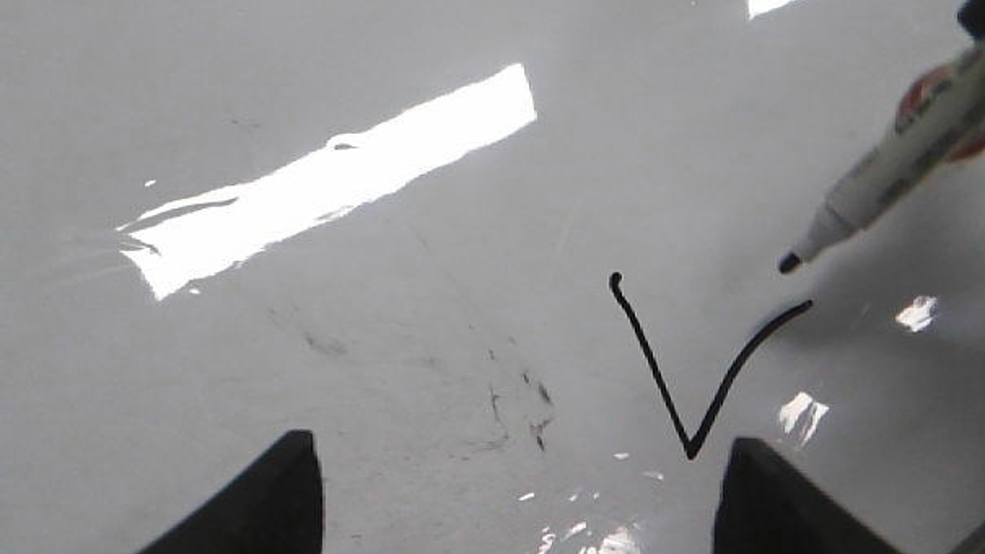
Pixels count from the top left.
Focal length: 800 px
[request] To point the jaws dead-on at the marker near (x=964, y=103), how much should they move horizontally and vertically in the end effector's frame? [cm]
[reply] 11.4 cm to the right, 3.8 cm up
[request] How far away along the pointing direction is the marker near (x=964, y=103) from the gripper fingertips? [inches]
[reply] 4.2 in
